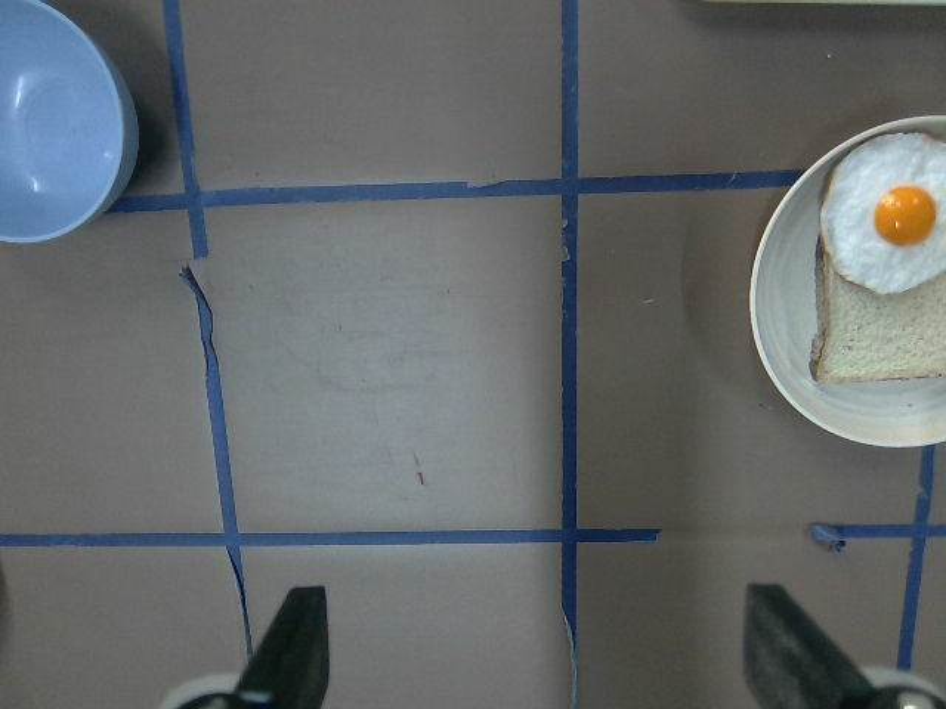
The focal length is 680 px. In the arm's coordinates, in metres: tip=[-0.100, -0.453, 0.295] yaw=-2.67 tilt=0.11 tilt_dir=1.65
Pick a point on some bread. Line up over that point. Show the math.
Bread: at (875, 336)
Where the gripper would land: (515, 347)
Offset right in the picture: about 0.226 m
Offset up in the picture: about 0.013 m
Picture right, in the arm's axes = (cos(yaw), sin(yaw)) = (cos(-2.67), sin(-2.67)) = (-0.891, -0.454)
Picture up, in the arm's axes = (-sin(yaw), cos(yaw)) = (0.454, -0.891)
Move = offset right * picture right + offset up * picture up = 0.226 * (-0.891, -0.454) + 0.013 * (0.454, -0.891) = (-0.195, -0.114) m
New position = tip + move = (-0.100, -0.453) + (-0.195, -0.114) = (-0.295, -0.567) m
Distance to move = sqrt((-0.195)^2 + (-0.114)^2) = 0.226 m
Already lined up (within 0.02 m)? 0.226 >= 0.02, so no
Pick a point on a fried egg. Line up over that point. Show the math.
Fried egg: at (884, 200)
Where the gripper would land: (515, 347)
Offset right in the picture: about 0.215 m
Offset up in the picture: about 0.096 m
Picture right, in the arm's axes = (cos(yaw), sin(yaw)) = (cos(-2.67), sin(-2.67)) = (-0.891, -0.454)
Picture up, in the arm's axes = (-sin(yaw), cos(yaw)) = (0.454, -0.891)
Move = offset right * picture right + offset up * picture up = 0.215 * (-0.891, -0.454) + 0.096 * (0.454, -0.891) = (-0.148, -0.183) m
New position = tip + move = (-0.100, -0.453) + (-0.148, -0.183) = (-0.248, -0.636) m
Distance to move = sqrt((-0.148)^2 + (-0.183)^2) = 0.235 m
Already lined up (within 0.02 m)? 0.235 >= 0.02, so no
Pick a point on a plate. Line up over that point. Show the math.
Plate: at (895, 414)
Where the gripper would land: (515, 347)
Offset right in the picture: about 0.249 m
Offset up in the picture: about -0.042 m
Picture right, in the arm's axes = (cos(yaw), sin(yaw)) = (cos(-2.67), sin(-2.67)) = (-0.891, -0.454)
Picture up, in the arm's axes = (-sin(yaw), cos(yaw)) = (0.454, -0.891)
Move = offset right * picture right + offset up * picture up = 0.249 * (-0.891, -0.454) + (-0.042) * (0.454, -0.891) = (-0.241, -0.076) m
New position = tip + move = (-0.100, -0.453) + (-0.241, -0.076) = (-0.341, -0.529) m
Distance to move = sqrt((-0.241)^2 + (-0.076)^2) = 0.253 m
Already lined up (within 0.02 m)? 0.253 >= 0.02, so no
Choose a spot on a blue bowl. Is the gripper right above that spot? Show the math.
Blue bowl: at (67, 110)
Where the gripper would land: (515, 347)
Offset right in the picture: about -0.286 m
Offset up in the picture: about 0.155 m
Picture right, in the arm's axes = (cos(yaw), sin(yaw)) = (cos(-2.67), sin(-2.67)) = (-0.891, -0.454)
Picture up, in the arm's axes = (-sin(yaw), cos(yaw)) = (0.454, -0.891)
Move = offset right * picture right + offset up * picture up = -0.286 * (-0.891, -0.454) + 0.155 * (0.454, -0.891) = (0.325, -0.008) m
New position = tip + move = (-0.100, -0.453) + (0.325, -0.008) = (0.225, -0.461) m
Distance to move = sqrt(0.325^2 + (-0.008)^2) = 0.325 m
Lined up (within 0.02 m)? 0.325 >= 0.02, so no
